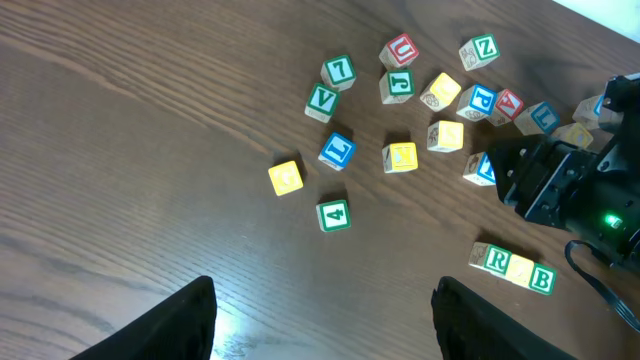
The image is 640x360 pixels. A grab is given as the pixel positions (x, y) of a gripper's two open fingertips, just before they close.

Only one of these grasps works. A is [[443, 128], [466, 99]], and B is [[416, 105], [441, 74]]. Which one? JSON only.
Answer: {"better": "B", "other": "misses"}

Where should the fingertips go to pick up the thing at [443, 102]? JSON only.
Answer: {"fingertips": [[420, 81], [451, 109]]}

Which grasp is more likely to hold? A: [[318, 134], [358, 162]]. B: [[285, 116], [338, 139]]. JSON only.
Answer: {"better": "A", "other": "finger_hits_object"}

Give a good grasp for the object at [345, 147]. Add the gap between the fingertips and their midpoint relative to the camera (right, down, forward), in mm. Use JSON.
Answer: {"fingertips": [[315, 142], [354, 165]], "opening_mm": 52, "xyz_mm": [14, -31, 380]}

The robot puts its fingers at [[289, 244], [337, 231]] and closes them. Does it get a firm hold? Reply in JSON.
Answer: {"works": false, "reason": "finger_hits_object"}

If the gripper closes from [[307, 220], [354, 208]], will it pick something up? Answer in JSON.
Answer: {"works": true}

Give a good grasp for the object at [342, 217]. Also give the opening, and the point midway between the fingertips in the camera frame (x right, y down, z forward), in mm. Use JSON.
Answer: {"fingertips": [[308, 220], [353, 209]], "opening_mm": 53, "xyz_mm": [10, 39, 373]}

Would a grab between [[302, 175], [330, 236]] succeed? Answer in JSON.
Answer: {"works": false, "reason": "finger_hits_object"}

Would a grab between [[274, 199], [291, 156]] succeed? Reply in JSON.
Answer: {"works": true}

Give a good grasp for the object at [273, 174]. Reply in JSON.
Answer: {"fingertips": [[264, 187], [306, 172]]}

